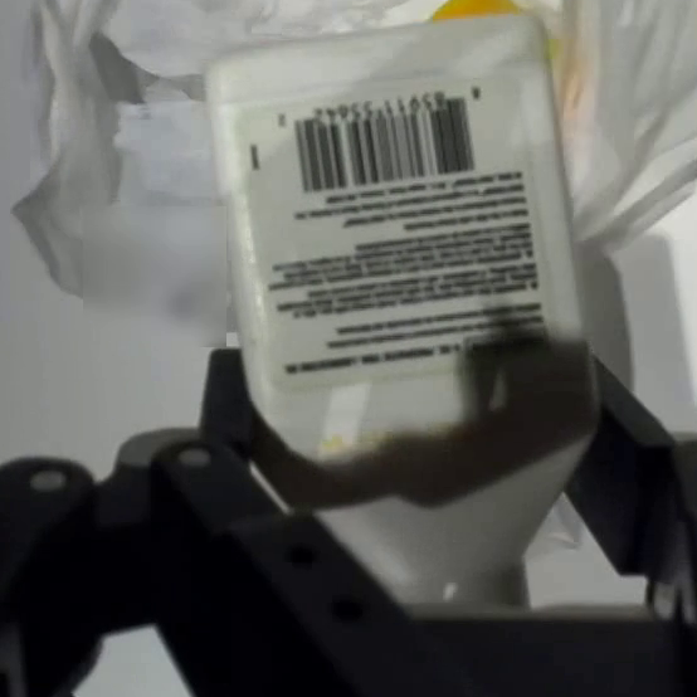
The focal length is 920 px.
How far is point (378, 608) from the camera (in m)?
0.087
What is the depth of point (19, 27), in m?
0.539
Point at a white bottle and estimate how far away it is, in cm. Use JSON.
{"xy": [385, 127], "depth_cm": 14.4}
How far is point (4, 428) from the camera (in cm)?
62.0
